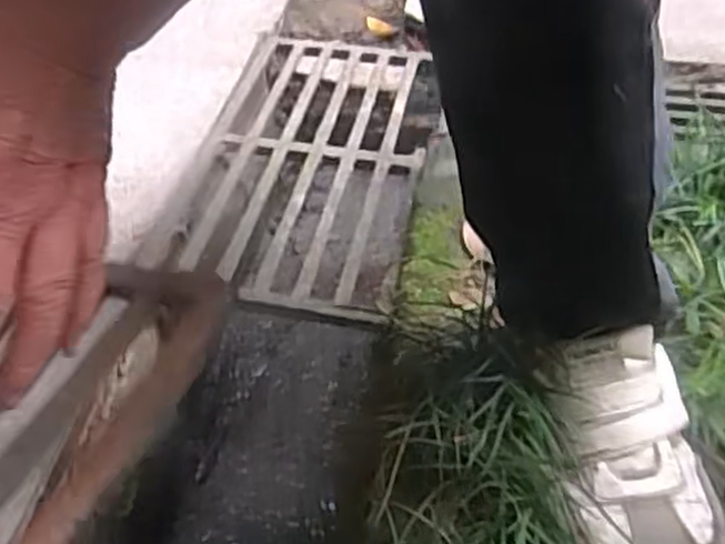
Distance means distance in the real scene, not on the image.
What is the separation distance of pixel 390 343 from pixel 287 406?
0.902ft

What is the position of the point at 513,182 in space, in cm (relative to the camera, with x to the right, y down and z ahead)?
(8.1, -4.8, 44.4)

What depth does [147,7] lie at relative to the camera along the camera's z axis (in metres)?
0.270

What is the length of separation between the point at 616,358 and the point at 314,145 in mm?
517

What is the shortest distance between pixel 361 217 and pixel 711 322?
35.4 centimetres

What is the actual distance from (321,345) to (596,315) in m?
0.558

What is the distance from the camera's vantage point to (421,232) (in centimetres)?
74.9

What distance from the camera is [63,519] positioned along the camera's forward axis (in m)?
0.335

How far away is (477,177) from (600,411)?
16.8 cm

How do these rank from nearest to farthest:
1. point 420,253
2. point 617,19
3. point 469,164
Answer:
1. point 617,19
2. point 469,164
3. point 420,253

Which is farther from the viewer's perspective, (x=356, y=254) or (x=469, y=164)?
(x=356, y=254)

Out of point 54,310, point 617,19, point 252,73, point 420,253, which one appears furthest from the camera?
point 252,73

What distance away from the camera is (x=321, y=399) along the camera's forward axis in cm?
91.6

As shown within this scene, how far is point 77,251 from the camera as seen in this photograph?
28.4 cm

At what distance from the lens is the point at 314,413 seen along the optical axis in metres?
0.905

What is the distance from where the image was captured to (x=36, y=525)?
0.335 metres

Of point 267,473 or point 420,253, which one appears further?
point 267,473

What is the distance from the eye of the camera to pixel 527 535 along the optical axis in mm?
470

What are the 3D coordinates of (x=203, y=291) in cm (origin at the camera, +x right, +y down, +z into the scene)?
(-8.5, 1.0, 43.8)

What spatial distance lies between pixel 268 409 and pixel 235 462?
0.074 meters

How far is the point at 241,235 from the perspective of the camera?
0.834m

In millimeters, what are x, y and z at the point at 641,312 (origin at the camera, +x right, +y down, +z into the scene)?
(155, 22, 462)

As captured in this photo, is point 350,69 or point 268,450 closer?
point 268,450
